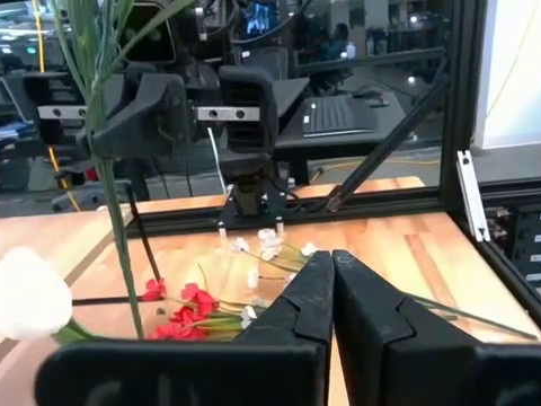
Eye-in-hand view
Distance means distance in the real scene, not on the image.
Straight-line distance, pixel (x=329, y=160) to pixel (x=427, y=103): 0.405m.
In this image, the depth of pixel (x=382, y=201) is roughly 0.686m.
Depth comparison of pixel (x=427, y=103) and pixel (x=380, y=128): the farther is pixel (x=380, y=128).
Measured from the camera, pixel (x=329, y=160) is 0.958m away.
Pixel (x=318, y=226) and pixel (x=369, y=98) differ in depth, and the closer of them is pixel (x=318, y=226).
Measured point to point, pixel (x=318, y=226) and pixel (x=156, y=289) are 0.308m apart.
